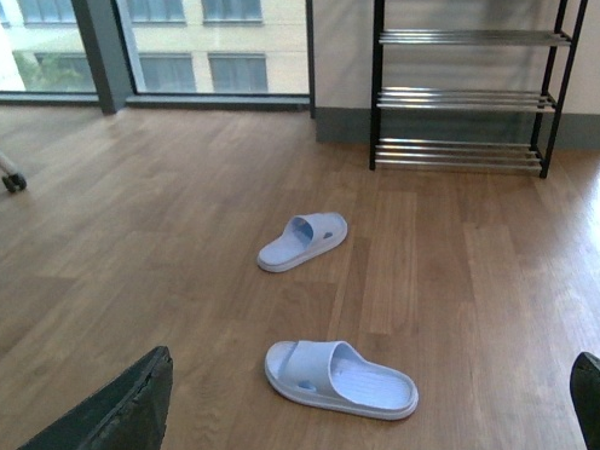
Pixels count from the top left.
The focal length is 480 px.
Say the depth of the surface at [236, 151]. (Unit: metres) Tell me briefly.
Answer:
That's 1.65 m.
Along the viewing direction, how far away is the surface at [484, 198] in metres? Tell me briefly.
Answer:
Maybe 1.27 m.
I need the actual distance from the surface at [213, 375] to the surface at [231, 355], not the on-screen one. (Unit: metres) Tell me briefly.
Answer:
Close to 0.05 m.
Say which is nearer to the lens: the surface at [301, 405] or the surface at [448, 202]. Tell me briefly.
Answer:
The surface at [301, 405].
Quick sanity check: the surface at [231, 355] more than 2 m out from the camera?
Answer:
no
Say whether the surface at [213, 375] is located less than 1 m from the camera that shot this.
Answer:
yes
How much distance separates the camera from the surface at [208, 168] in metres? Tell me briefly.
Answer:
Depth: 1.53 m.
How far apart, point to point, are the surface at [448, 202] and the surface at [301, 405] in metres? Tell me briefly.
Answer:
Around 0.76 m.
